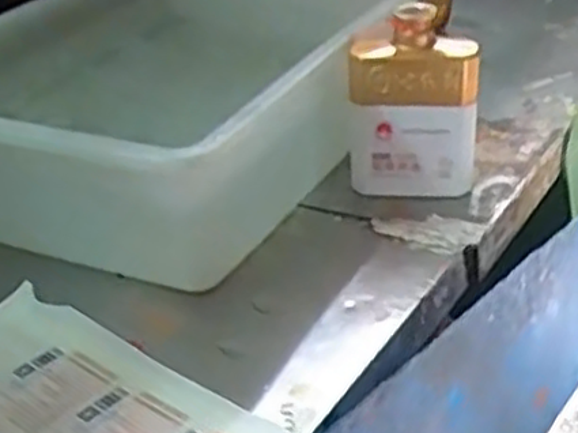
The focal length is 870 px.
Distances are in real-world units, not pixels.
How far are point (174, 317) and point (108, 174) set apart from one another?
4.89 inches

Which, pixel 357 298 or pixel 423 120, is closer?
pixel 357 298

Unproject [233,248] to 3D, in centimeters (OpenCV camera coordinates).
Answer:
(-4.7, 2.8, 74.2)

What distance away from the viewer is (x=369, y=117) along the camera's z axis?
2.480 feet

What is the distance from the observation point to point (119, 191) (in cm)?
70.0

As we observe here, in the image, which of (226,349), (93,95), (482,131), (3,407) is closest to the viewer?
(3,407)

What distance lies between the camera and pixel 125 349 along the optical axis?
0.635 metres

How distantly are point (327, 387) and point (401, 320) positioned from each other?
0.291ft

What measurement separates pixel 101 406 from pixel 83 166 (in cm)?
20.7

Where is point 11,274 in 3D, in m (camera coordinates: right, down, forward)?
(-0.217, 0.046, 0.693)

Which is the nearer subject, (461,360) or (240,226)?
(461,360)

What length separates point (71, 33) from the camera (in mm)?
828

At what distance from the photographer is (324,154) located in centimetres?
79.0

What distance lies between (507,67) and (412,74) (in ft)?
1.035

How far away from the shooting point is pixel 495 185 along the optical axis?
0.798 meters

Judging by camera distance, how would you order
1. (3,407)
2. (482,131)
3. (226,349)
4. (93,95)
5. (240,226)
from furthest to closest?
(482,131)
(93,95)
(240,226)
(226,349)
(3,407)

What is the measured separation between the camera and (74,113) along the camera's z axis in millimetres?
807

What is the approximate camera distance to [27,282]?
0.680 meters

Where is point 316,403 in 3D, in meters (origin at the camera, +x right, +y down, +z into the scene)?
(0.019, 0.127, 0.583)

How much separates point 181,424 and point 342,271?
0.661ft

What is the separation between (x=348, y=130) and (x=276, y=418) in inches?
12.33

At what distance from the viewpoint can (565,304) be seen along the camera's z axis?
0.718 meters

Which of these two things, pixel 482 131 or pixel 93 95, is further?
pixel 482 131
